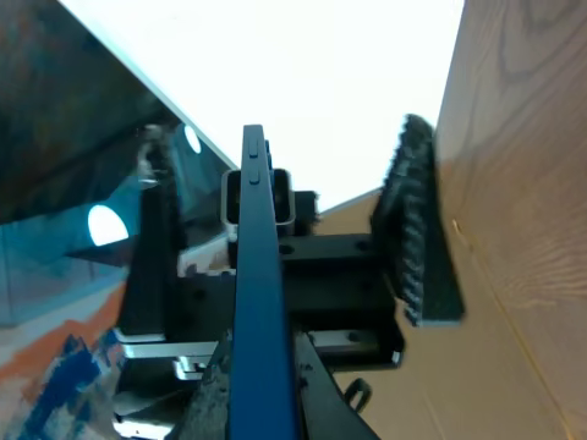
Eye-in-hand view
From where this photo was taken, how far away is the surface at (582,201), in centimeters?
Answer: 43.2
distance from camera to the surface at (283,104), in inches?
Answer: 21.1
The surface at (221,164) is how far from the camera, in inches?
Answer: 29.2
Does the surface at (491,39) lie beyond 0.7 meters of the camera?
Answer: nope
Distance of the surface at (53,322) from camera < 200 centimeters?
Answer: yep
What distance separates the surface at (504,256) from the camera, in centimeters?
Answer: 72.4
